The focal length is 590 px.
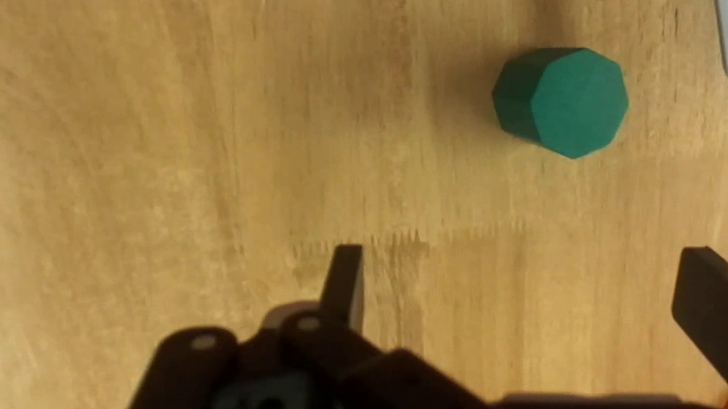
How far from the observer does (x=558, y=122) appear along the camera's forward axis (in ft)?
0.67

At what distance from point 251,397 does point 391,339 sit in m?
0.15

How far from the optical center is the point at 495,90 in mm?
236

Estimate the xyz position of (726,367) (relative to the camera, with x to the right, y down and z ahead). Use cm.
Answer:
(8.3, 3.8, 12.9)

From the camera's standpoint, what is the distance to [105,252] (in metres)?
0.23

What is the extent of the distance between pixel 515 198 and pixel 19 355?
8.21 inches

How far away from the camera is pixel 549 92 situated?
0.662 ft

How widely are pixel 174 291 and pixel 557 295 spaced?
0.17 m

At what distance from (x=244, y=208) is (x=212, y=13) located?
0.244 ft

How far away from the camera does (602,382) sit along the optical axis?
0.28 m

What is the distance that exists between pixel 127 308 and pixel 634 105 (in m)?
0.23

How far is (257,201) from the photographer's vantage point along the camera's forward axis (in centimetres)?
23.7

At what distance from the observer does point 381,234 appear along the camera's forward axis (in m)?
0.25

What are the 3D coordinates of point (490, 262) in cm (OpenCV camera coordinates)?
(5.6, 2.6, 25.7)

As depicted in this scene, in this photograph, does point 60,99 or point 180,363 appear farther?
point 60,99

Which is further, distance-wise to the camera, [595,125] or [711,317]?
[595,125]

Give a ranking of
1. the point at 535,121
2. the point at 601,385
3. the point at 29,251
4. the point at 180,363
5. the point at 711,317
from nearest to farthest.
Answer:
the point at 180,363 → the point at 711,317 → the point at 535,121 → the point at 29,251 → the point at 601,385

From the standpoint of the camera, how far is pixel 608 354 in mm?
277

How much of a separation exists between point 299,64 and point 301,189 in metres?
0.05

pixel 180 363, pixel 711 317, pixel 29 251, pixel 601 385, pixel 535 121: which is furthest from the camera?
pixel 601 385

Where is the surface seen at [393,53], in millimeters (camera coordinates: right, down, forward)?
(12, -60, 230)

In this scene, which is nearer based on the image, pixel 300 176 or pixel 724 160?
pixel 300 176

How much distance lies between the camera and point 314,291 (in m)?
0.25
